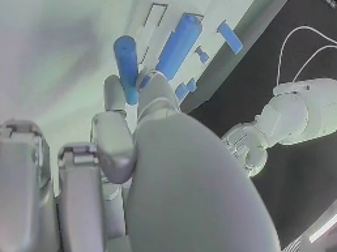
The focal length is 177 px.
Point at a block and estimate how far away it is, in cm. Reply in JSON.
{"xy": [175, 46], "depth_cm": 16.0}
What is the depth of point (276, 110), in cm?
32.2
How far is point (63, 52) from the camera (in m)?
0.11
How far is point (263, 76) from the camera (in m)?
0.62
